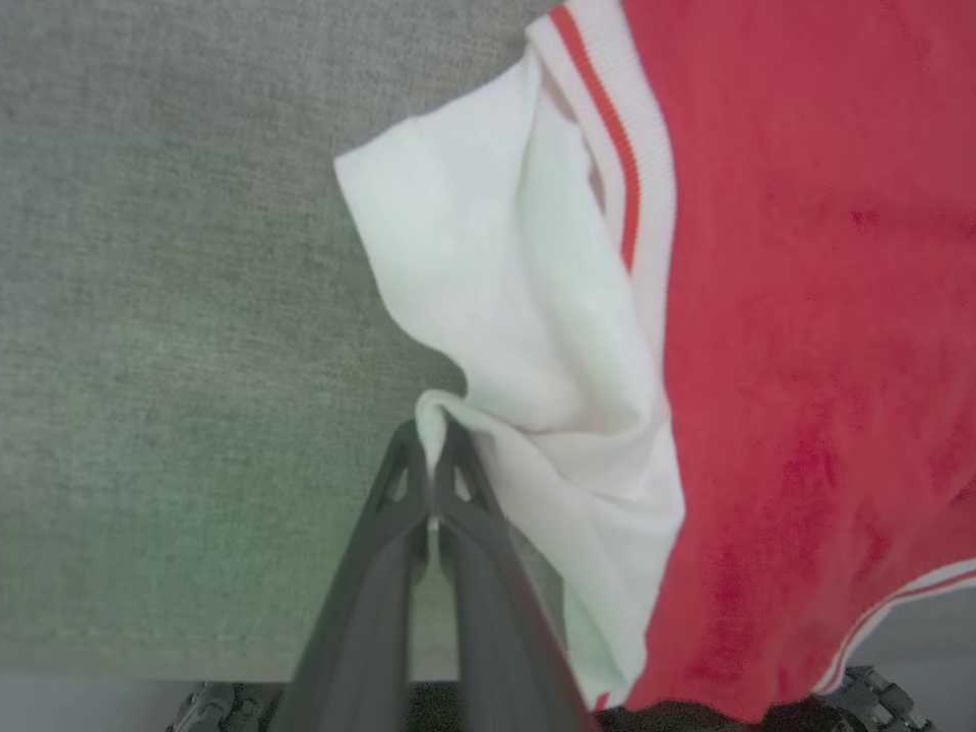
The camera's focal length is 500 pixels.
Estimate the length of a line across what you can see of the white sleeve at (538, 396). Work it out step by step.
Real size: about 13.4 cm
Endpoints: (442, 108), (633, 680)
Size in pixels = sqrt((633 - 442)^2 + (680 - 108)^2) = 603 px
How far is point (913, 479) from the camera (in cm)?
13.3
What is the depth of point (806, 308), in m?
0.118
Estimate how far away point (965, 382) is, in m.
0.135
